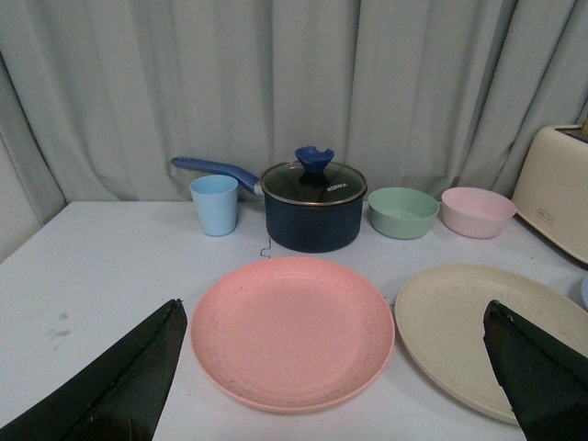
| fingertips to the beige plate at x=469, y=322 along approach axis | 24.4cm |
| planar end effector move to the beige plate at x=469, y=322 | Right by 20.2cm, down by 25.0cm |
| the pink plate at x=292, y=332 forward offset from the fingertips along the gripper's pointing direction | 23.6cm |
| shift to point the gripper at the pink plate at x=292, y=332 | Left by 1.0cm, down by 25.7cm |
